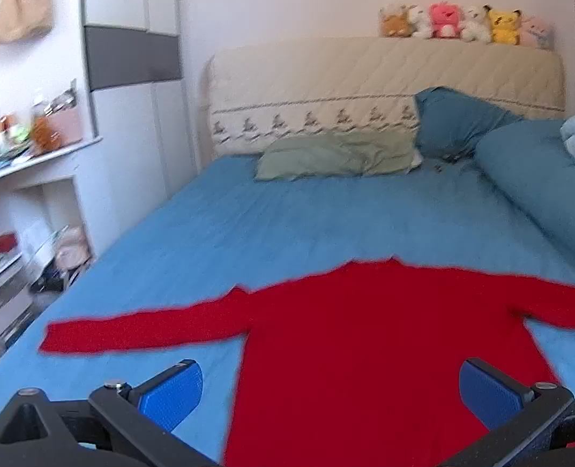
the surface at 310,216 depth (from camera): 111 cm
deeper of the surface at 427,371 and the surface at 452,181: the surface at 452,181
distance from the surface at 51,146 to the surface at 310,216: 86 cm
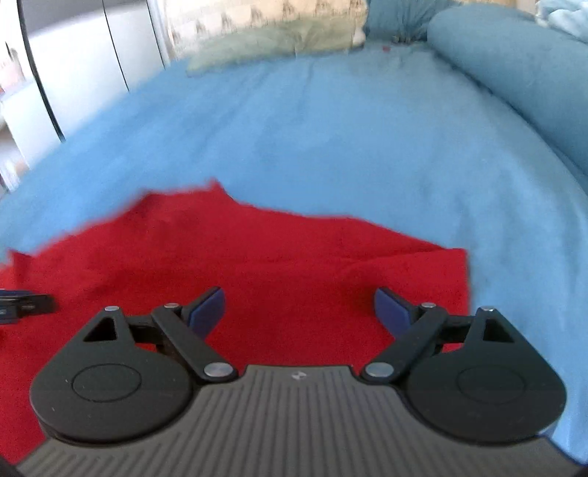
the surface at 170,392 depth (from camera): 5 cm
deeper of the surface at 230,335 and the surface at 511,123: the surface at 511,123
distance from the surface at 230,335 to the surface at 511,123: 41 cm
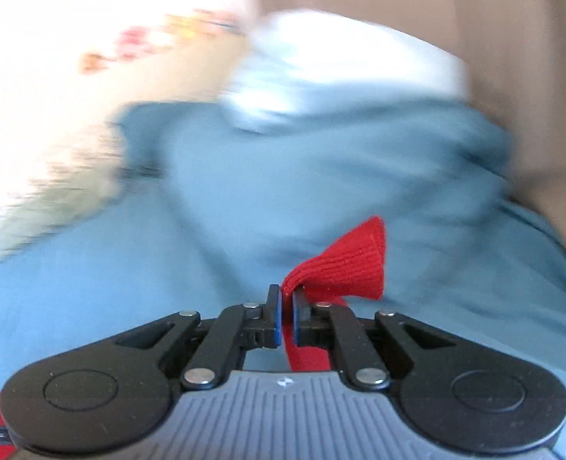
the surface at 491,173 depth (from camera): 36 cm
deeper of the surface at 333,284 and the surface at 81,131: the surface at 81,131
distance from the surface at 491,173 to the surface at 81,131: 144 cm
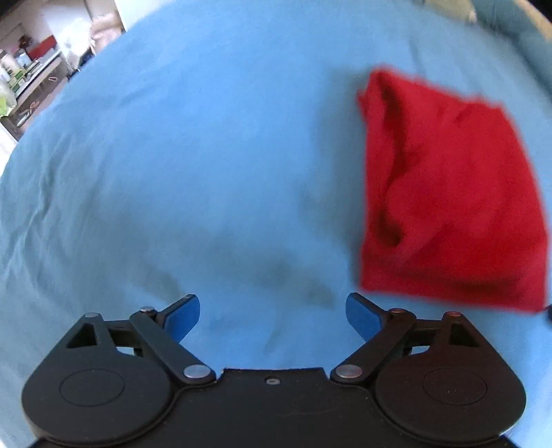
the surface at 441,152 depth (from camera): 19 cm
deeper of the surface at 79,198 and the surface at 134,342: the surface at 79,198
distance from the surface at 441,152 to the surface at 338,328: 19 cm
